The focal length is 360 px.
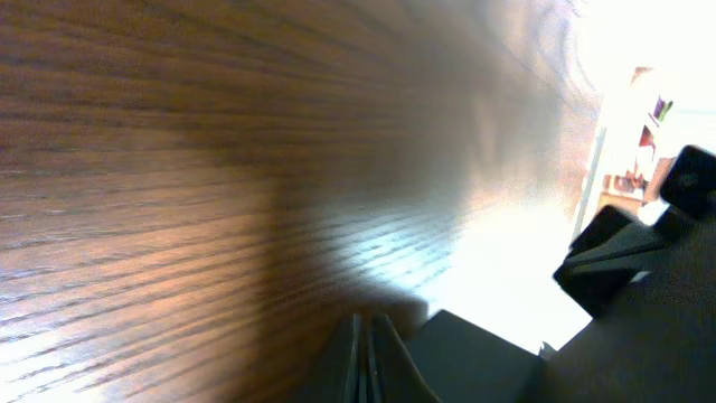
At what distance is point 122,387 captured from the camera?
11.7cm

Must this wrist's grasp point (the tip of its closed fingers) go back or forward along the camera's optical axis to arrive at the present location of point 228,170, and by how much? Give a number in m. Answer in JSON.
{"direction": "forward", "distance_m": 0.033}

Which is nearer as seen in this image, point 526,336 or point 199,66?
point 199,66

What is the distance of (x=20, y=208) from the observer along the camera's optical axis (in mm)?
87

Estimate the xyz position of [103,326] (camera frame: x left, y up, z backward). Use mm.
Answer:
(77, -37, -108)

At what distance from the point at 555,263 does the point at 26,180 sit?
86.9cm

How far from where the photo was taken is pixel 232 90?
4.79 inches

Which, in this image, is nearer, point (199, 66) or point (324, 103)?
point (199, 66)

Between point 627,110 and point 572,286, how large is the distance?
3.443 feet

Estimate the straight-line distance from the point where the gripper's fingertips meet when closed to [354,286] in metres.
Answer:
0.11

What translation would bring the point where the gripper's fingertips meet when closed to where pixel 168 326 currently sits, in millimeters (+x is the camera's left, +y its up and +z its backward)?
(66, -9, -29)

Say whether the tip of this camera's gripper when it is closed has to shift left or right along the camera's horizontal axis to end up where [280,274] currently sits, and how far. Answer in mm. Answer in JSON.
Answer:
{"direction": "left", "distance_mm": 35}

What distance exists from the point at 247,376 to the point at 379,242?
0.325 feet

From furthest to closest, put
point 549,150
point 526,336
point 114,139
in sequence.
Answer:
1. point 526,336
2. point 549,150
3. point 114,139

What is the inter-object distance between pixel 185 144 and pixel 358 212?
98mm

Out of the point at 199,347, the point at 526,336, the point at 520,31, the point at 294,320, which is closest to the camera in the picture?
the point at 199,347

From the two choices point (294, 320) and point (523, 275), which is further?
point (523, 275)

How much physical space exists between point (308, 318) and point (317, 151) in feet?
0.27

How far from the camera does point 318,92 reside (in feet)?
0.50

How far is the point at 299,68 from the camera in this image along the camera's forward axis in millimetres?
141

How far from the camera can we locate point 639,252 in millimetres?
221

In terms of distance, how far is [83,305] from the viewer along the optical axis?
0.10m

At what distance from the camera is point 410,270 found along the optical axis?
0.838 feet

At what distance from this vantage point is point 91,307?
104mm

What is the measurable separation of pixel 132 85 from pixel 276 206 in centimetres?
6.6

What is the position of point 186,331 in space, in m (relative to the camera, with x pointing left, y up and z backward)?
(0.063, -0.047, -0.130)

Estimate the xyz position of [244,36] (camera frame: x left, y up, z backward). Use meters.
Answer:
(0.039, 0.055, -0.120)
